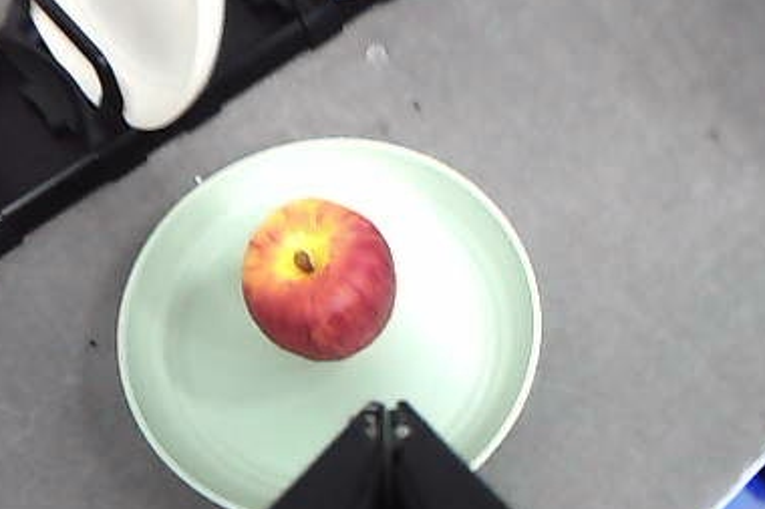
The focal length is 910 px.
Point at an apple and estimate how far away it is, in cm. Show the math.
Pixel: (317, 262)
Edge pixels: (248, 244), (388, 315)
Apparent size = √((388 - 248)² + (315 - 244)²) = 157 px
Physical size ≈ 7.1 cm
Distance = focal length · physical size / apparent size = 910 · 7.1 / 157 = 41.2 cm
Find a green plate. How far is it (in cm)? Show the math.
Pixel: (236, 413)
Edge pixels: (118, 364), (533, 271)
Apparent size = √((533 - 118)² + (364 - 271)²) = 425 px
Physical size ≈ 20.0 cm
Distance = focal length · physical size / apparent size = 910 · 20.0 / 425 = 42.8 cm
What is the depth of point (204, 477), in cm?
40.8
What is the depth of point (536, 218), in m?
0.486
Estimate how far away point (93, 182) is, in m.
0.492
